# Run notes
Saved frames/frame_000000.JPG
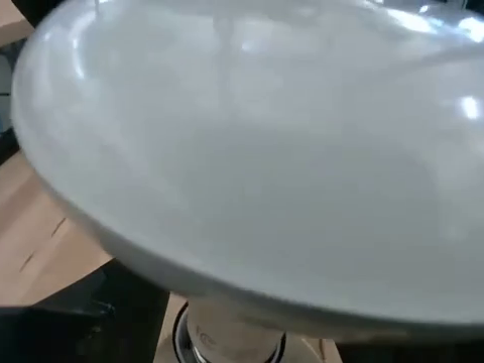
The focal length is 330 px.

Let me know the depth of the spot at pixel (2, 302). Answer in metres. 0.217 metres.
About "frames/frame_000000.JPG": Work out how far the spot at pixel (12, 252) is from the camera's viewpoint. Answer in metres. 0.254 metres.
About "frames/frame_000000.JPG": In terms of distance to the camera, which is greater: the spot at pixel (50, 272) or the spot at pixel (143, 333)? The spot at pixel (50, 272).
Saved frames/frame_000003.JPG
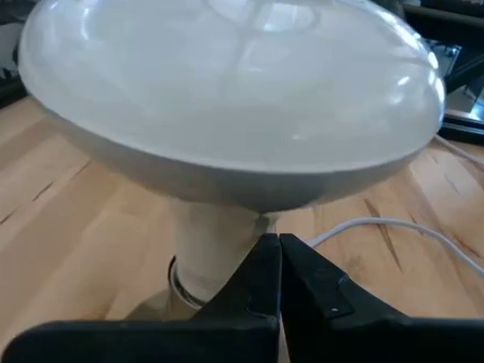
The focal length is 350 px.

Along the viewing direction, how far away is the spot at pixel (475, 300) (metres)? 0.268 metres.
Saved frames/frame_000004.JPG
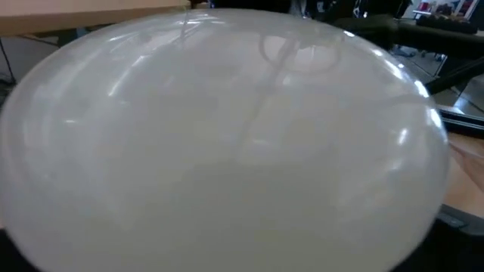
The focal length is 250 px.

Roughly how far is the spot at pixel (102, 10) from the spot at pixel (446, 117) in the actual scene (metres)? 0.725 metres.
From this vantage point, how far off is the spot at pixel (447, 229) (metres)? 0.061 metres.
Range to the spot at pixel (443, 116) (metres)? 0.491 metres.
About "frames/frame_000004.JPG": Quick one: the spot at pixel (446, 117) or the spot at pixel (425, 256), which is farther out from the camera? The spot at pixel (446, 117).
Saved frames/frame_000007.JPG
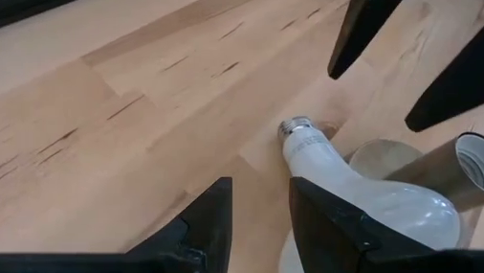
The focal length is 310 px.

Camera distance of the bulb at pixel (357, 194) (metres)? 0.173 metres.
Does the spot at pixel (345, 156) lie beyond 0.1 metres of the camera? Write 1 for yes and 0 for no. 1
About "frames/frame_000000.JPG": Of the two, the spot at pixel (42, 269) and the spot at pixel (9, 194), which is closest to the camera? The spot at pixel (42, 269).
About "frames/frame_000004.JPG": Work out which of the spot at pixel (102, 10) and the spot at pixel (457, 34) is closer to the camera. The spot at pixel (102, 10).
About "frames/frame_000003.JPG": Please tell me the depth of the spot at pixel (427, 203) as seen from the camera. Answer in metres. 0.380 metres.
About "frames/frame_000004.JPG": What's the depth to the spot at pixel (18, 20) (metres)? 0.355 metres.
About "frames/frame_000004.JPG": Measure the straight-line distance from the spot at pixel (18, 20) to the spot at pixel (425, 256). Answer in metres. 0.520 metres.
